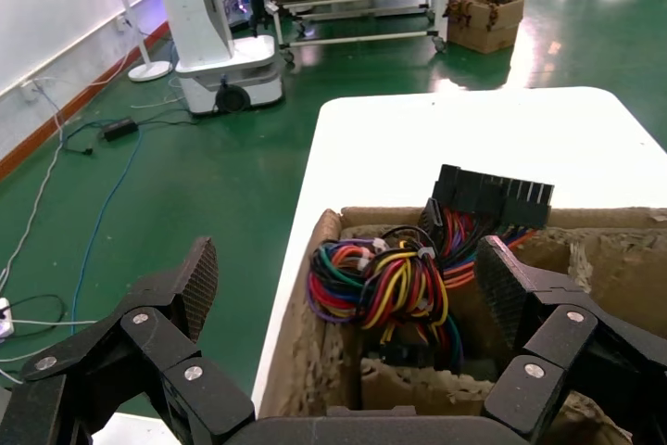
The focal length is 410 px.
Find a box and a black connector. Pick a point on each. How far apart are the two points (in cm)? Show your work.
Box: pixel (483, 20), depth ≈ 257.0 cm
Black connector: pixel (122, 127), depth ≈ 249.3 cm
Offset across the image ≈ 237.5 cm
Depth offset = 257.0 - 249.3 = 7.7 cm
Straight-line distance = √(offset across the image² + depth offset²) = √(237.5² + 7.7²) = 237.6 cm
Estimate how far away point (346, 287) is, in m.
0.178
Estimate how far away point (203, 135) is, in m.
2.368
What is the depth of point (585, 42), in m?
2.623
